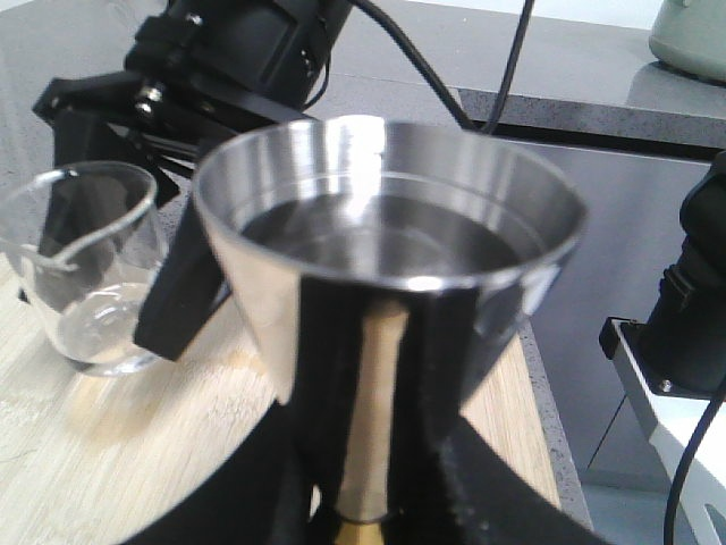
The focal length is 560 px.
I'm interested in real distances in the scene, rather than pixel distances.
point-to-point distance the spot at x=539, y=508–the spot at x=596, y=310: 909 mm
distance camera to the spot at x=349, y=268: 97 mm
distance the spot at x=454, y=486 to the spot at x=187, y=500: 32 mm
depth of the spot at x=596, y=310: 901 mm
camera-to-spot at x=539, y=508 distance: 66 mm
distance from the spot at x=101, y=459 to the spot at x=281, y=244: 160 mm
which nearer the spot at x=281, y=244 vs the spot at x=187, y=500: The spot at x=187, y=500
